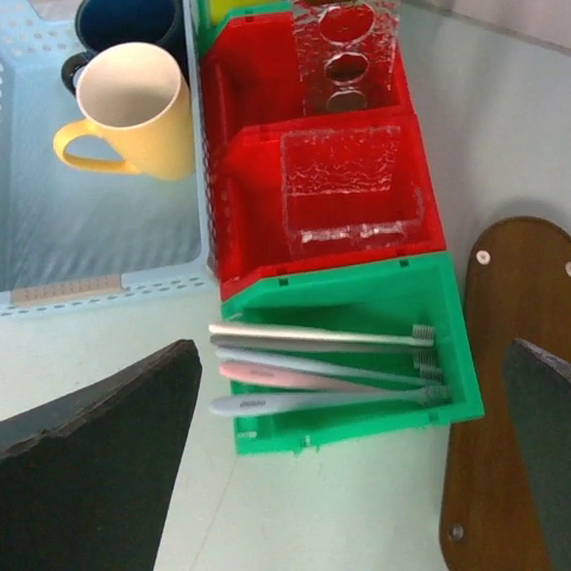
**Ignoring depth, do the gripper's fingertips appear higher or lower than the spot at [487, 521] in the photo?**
The gripper's fingertips are higher in the photo.

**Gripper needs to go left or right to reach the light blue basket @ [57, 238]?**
That's left.

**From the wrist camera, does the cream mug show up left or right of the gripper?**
Pretty sure it's left.

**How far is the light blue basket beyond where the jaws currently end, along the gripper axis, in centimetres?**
About 24.6 cm along the axis.

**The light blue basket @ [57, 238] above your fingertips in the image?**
Yes.

